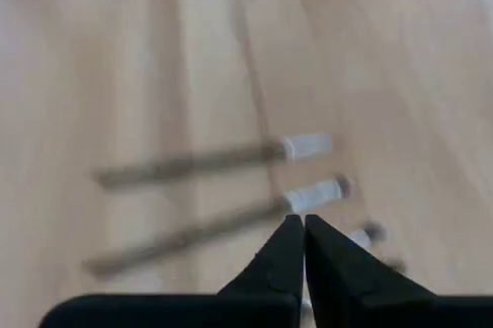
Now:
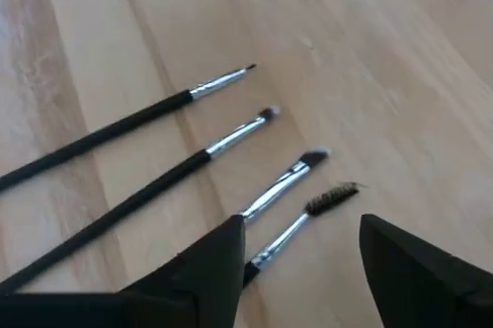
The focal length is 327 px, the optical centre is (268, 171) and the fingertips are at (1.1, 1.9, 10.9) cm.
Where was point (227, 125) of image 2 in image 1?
[307, 181]
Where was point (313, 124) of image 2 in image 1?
[376, 200]
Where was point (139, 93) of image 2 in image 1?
[238, 128]
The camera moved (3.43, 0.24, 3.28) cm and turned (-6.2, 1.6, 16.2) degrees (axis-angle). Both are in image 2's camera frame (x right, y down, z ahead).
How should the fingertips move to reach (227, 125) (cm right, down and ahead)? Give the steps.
In image 1: (307, 181)
Lens distortion: small
Without the rotation = (307, 181) rotated by (6.2, -1.6, -16.2) degrees = (294, 136)
Shift in x = 294 - 227 = 67 px
Pixels from centre = 294 - 268 = 26 px
Depth = (focal length * move right - pixels from centre * move ahead) / shift = (327 * 3.43 - 26 * 3.28) / 67 = (1121.61 - 85.28) / 67 = 1036.33 / 67 = 15.5 cm
Right of the camera = (x - centre x) * depth / focal length = (227 - 268) * 15.5 / 327 = -1.9 cm
Down from the camera = (y - centre y) * depth / focal length = (125 - 171) * 15.5 / 327 = -2.2 cm
From the fingertips = (right, down, depth) - fingertips = (-1.9, -2.2, 15.5) - (1.1, 1.9, 10.9) = (-3.0, -4.1, 4.6) cm
If I closed now, would that point be between the fingertips? no
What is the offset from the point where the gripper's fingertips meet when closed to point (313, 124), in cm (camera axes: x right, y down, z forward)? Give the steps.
In image 1: (376, 200)
Lens distortion: small
Without the rotation = (376, 200) rotated by (6.2, -1.6, -16.2) degrees = (365, 135)
Shift in x = 365 - 313 = 52 px
Pixels from centre = 365 - 268 = 97 px
Depth = (focal length * move right - pixels from centre * move ahead) / shift = (327 * 3.43 - 97 * 3.28) / 52 = (1121.61 - 318.16) / 52 = 803.45 / 52 = 15.5 cm
Right of the camera = (x - centre x) * depth / focal length = (313 - 268) * 15.5 / 327 = 2.1 cm
Down from the camera = (y - centre y) * depth / focal length = (124 - 171) * 15.5 / 327 = -2.2 cm
From the fingertips = (right, down, depth) - fingertips = (2.1, -2.2, 15.5) - (1.1, 1.9, 10.9) = (1.0, -4.1, 4.6) cm
If I closed now, would that point be between the fingertips? no
